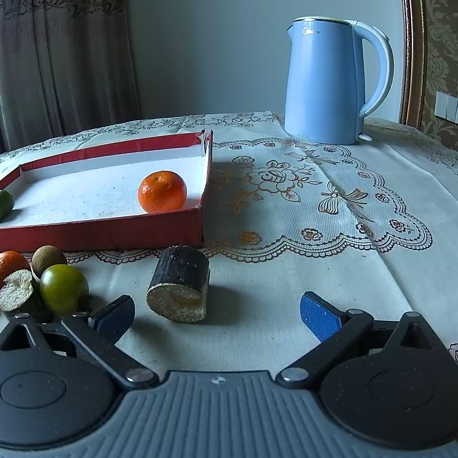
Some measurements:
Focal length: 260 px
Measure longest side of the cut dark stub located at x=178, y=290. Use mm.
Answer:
44 millimeters or so.
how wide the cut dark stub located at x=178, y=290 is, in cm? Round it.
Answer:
Around 3 centimeters across.
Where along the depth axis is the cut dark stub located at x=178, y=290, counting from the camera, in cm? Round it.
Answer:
Roughly 14 centimeters.
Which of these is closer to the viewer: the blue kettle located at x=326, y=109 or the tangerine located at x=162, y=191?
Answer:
Pretty sure it's the tangerine.
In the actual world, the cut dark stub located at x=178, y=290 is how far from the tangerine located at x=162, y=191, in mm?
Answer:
Just about 112 millimeters.
